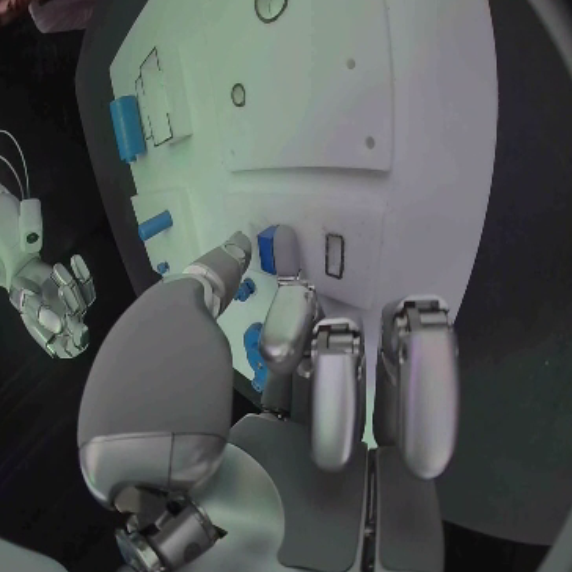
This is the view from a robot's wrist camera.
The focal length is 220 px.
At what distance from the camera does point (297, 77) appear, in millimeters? 92 mm
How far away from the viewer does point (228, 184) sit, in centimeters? 15.7 cm
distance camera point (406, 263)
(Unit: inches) 4.4 in
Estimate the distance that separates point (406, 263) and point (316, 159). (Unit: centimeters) 6.6 cm
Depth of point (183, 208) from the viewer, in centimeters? 19.2 cm
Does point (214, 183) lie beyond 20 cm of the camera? no
